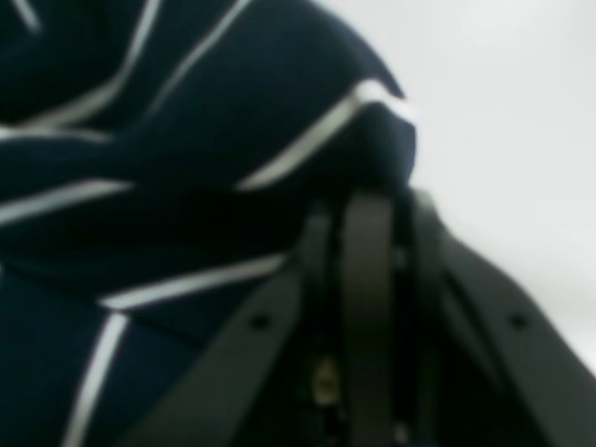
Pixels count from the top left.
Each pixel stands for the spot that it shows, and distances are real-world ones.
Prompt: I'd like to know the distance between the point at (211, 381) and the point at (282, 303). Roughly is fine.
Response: 19 mm.

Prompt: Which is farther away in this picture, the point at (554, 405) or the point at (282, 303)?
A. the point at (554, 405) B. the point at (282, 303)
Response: B

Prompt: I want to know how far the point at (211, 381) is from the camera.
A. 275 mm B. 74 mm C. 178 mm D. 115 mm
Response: B

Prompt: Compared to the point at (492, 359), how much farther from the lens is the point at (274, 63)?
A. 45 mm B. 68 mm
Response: A

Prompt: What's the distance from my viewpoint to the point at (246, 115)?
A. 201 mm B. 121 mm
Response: B

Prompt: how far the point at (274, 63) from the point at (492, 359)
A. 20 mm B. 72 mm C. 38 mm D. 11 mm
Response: B

